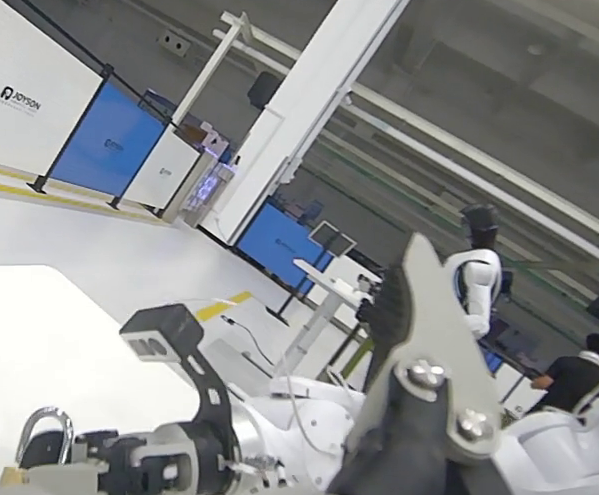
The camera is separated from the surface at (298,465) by 40.1 centimetres.
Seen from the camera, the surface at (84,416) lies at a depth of 52.4 centimetres.
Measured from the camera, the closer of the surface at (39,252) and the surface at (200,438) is the surface at (200,438).
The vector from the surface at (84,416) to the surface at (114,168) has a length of 440.5 centimetres.
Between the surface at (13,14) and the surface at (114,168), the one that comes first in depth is the surface at (13,14).
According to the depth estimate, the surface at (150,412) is 63.6 centimetres from the camera.
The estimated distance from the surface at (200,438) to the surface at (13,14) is 284.7 centimetres.
